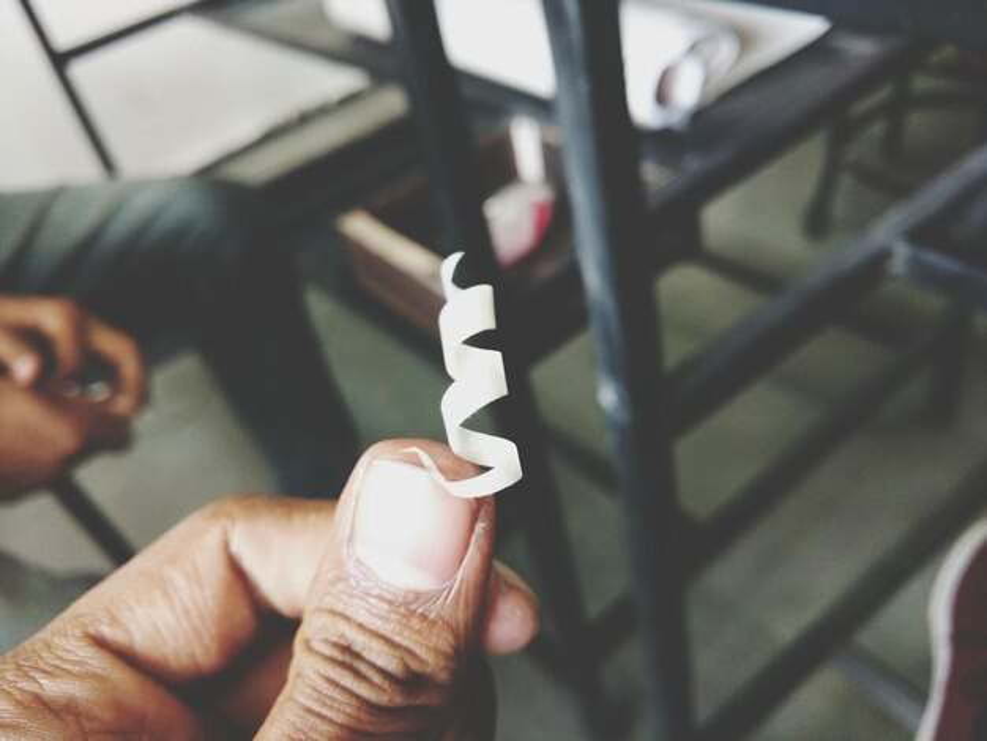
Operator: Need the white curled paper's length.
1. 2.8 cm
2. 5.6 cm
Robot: 1
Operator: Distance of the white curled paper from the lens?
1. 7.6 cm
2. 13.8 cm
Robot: 2
